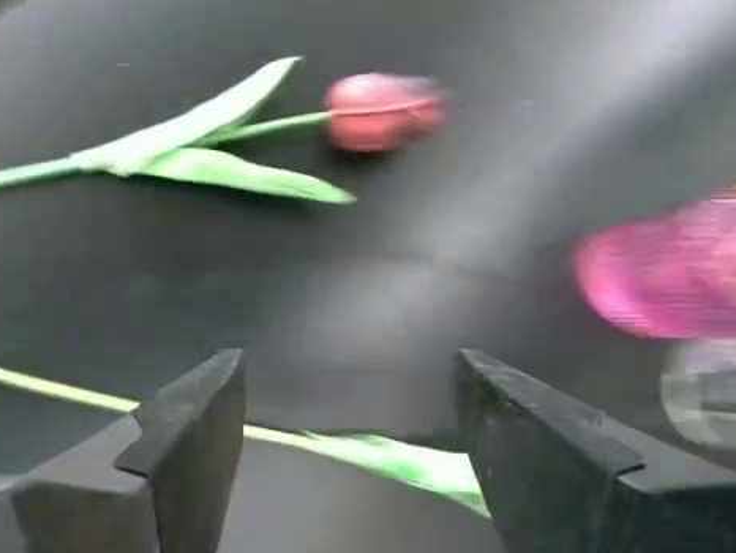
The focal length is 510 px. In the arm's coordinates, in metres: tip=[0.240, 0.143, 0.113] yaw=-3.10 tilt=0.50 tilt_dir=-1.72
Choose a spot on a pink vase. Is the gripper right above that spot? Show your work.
Pink vase: pixel (702, 269)
Where the gripper would land: (304, 367)
Gap right in the image ≈ 0.154 m
Gap up in the image ≈ 0.038 m
Image right, in the arm's axes = (cos(yaw), sin(yaw)) = (cos(-3.10), sin(-3.10)) = (-0.999, -0.042)
Image up, in the arm's axes = (-sin(yaw), cos(yaw)) = (0.042, -0.999)
Move = gap right · image right + gap up · image up = 0.154 · (-0.999, -0.042) + 0.038 · (0.042, -0.999) = (-0.152, -0.044) m
Target = tip + move = (0.240, 0.143) + (-0.152, -0.044) = (0.088, 0.099) m
Length of the move = √((-0.152)² + (-0.044)²) = 0.158 m
Lined up (within 0.02 m)? 0.158 ≥ 0.02, so no
